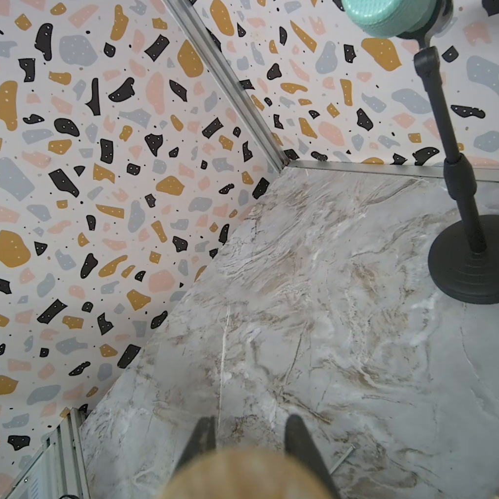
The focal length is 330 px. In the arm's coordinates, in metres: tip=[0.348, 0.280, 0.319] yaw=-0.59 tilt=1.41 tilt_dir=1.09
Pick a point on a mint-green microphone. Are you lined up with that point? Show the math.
Mint-green microphone: pixel (487, 258)
Going straight down, the gripper lands: below the image
Offset right in the image: about 0.143 m
Offset up in the image: about 0.249 m
Image right, in the arm's axes = (cos(yaw), sin(yaw)) = (cos(-0.59), sin(-0.59)) = (0.831, -0.556)
Image up, in the arm's axes = (-sin(yaw), cos(yaw)) = (0.556, 0.831)
Move = offset right * image right + offset up * image up = 0.143 * (0.831, -0.556) + 0.249 * (0.556, 0.831) = (0.257, 0.127) m
New position = tip + move = (0.348, 0.280) + (0.257, 0.127) = (0.605, 0.407) m
Length of the move = sqrt(0.257^2 + 0.127^2) = 0.287 m
Lined up (within 0.02 m)? 0.287 >= 0.02, so no
